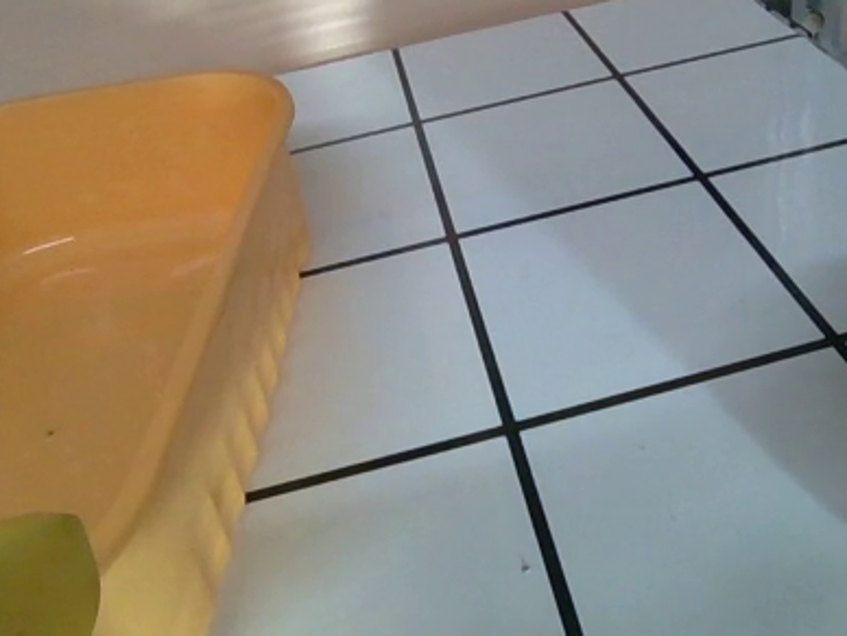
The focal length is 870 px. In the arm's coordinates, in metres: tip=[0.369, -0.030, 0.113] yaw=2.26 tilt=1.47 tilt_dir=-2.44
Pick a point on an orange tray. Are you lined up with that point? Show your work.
Orange tray: at (46, 291)
Going straight down, the gripper lands: below the picture
Gap right in the picture: about -0.189 m
Gap up in the picture: about 0.203 m
Picture right, in the arm's axes = (cos(yaw), sin(yaw)) = (cos(2.26), sin(2.26)) = (-0.636, 0.772)
Picture up, in the arm's axes = (-sin(yaw), cos(yaw)) = (-0.772, -0.636)
Move = gap right * picture right + gap up * picture up = -0.189 * (-0.636, 0.772) + 0.203 * (-0.772, -0.636) = (-0.037, -0.275) m
Target = tip + move = (0.369, -0.030) + (-0.037, -0.275) = (0.332, -0.305) m
Distance to move = sqrt((-0.037)^2 + (-0.275)^2) = 0.277 m
Lined up (within 0.02 m)? 0.277 >= 0.02, so no
